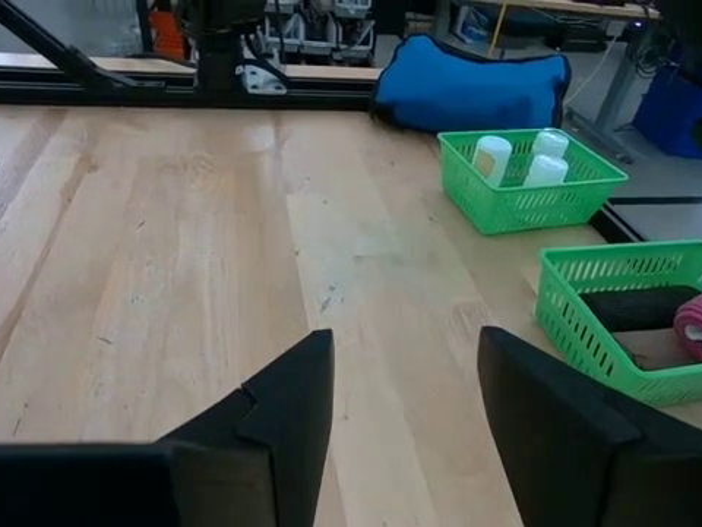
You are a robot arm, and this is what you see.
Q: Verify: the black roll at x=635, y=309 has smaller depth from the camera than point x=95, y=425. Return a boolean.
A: False
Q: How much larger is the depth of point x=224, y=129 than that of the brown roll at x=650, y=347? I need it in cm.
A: Around 25.7cm deeper.
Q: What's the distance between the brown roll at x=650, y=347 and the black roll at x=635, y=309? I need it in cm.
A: 3.5cm or so.
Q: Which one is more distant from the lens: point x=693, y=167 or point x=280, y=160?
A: The more distant is point x=693, y=167.
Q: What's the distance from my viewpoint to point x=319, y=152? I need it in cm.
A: Roughly 53.7cm.
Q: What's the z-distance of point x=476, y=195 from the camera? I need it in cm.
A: The camera is 42.5cm from point x=476, y=195.
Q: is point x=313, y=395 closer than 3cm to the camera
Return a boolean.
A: False
